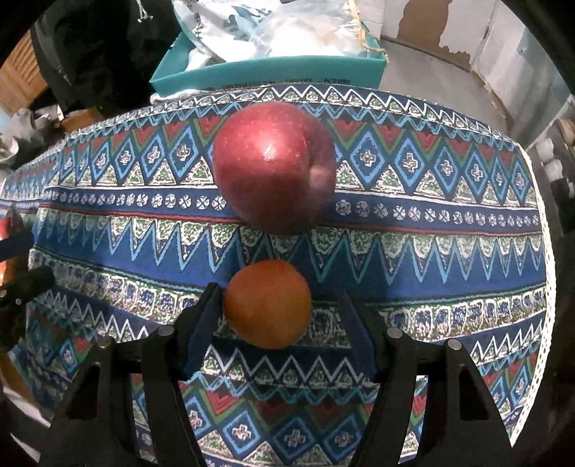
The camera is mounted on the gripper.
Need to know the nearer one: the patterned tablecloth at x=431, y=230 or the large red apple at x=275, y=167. large red apple
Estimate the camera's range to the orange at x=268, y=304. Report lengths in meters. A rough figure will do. 0.10
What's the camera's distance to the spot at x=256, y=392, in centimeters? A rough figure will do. 12
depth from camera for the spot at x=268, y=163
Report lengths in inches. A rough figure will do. 3
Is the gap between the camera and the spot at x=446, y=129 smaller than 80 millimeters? No
